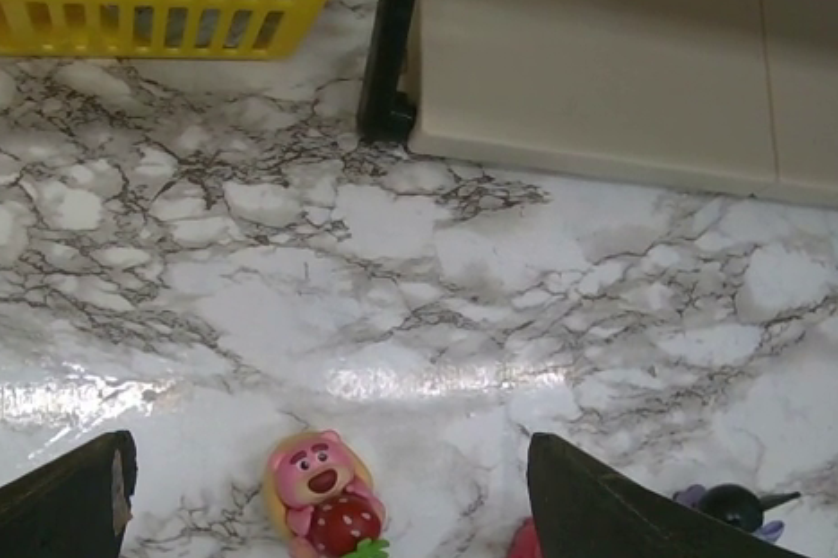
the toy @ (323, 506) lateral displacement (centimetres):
left 0.9
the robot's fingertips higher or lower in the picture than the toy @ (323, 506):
higher
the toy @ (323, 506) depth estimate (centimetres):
31.2
